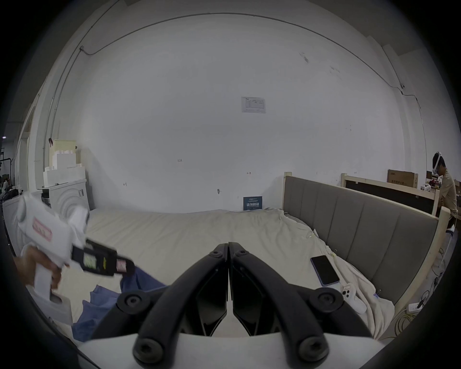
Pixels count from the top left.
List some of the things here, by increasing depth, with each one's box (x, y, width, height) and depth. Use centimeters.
black smartphone: [311, 255, 29, 32], 35.4 cm
dark blue sign: [243, 196, 19, 14], 124.3 cm

